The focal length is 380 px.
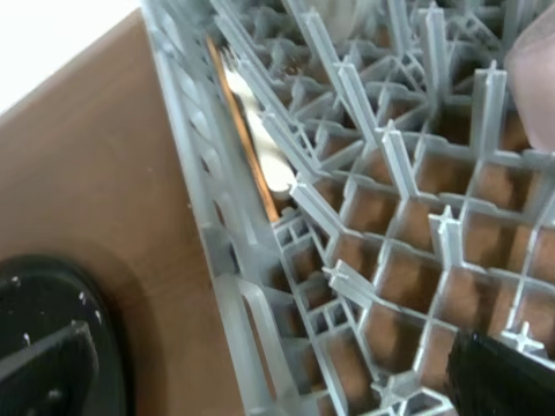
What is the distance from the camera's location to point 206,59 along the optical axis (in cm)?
38.9

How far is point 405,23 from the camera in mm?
269

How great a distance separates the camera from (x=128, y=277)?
1.161 ft

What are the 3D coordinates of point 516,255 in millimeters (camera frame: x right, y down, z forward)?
(141, 28, 222)

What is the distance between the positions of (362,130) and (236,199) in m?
0.10

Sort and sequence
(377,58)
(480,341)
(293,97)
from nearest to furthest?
(480,341) → (377,58) → (293,97)

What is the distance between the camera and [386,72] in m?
0.30

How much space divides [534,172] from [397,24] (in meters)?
0.14

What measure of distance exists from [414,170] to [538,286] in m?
0.10

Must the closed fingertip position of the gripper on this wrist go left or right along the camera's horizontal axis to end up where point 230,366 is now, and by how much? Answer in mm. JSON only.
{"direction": "left", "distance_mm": 33}

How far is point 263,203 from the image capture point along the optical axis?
29.3cm

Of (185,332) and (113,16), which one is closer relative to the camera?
(185,332)

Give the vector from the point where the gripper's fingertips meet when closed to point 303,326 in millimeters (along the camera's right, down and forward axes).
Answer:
(19, 45, 156)

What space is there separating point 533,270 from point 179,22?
0.37 meters

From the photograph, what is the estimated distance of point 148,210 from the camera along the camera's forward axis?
0.38m

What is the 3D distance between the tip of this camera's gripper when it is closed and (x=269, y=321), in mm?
110

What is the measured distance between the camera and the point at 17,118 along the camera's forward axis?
0.56 metres

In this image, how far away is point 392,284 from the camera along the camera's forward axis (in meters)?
0.24

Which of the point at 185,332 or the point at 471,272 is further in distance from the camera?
the point at 185,332

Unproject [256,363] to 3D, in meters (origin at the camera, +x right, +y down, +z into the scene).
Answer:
(-0.010, 0.070, 0.170)

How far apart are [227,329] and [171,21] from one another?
0.30m

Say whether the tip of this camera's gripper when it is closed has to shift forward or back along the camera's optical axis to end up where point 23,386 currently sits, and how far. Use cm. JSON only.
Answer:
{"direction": "back", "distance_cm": 2.7}

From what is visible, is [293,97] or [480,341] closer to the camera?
[480,341]

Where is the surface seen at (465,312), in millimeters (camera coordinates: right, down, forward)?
(111, 62, 223)

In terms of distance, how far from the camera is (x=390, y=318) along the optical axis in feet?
0.78

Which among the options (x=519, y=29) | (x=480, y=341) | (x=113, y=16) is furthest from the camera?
(x=113, y=16)

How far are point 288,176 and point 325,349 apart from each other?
0.414 feet
